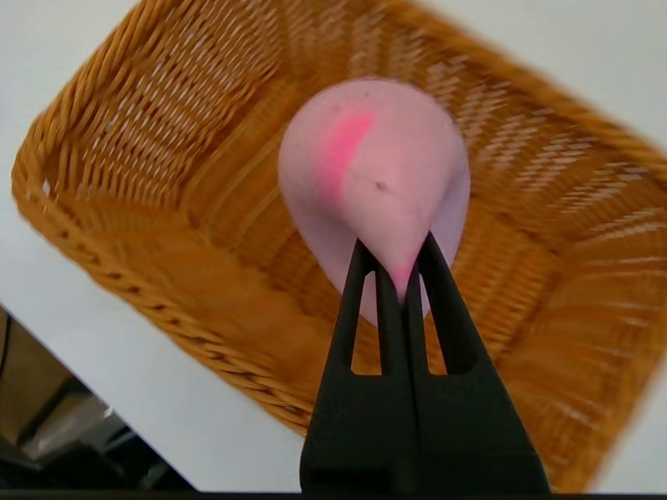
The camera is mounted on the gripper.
the basket located at column 153, row 180 distance to camera (centimetres) ... 28.1
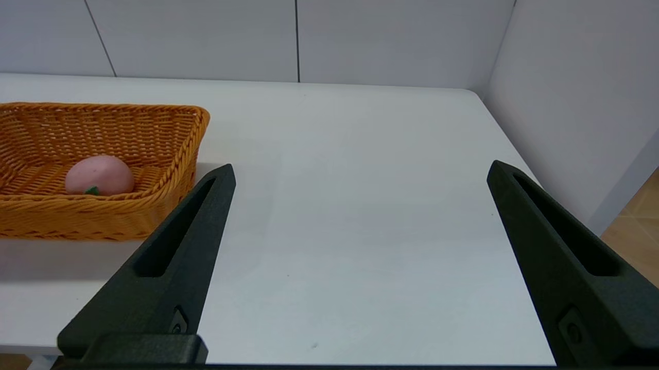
the peach located at column 100, row 175 distance to camera (centimetres) ... 37.2
